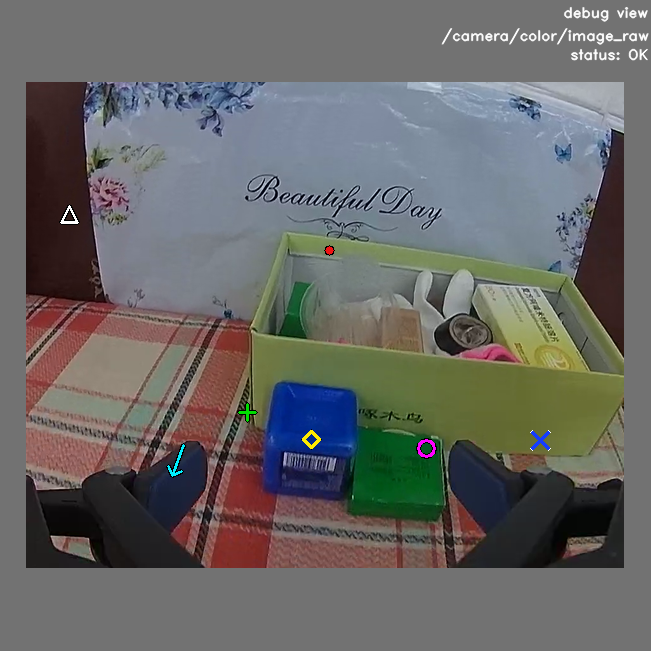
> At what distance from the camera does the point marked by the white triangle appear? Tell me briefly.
Roughly 0.420 m.
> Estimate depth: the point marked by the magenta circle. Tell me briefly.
About 0.319 m from the camera.
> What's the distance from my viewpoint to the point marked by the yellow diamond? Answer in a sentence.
It's 0.269 m away.
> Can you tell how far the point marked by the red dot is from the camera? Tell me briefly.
0.429 m from the camera.
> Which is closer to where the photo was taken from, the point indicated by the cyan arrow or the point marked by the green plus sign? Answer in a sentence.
It looks like the point indicated by the cyan arrow is nearer.
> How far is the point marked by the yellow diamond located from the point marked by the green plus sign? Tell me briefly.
Around 0.101 m.
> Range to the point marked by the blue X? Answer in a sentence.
I'd estimate 0.333 m.
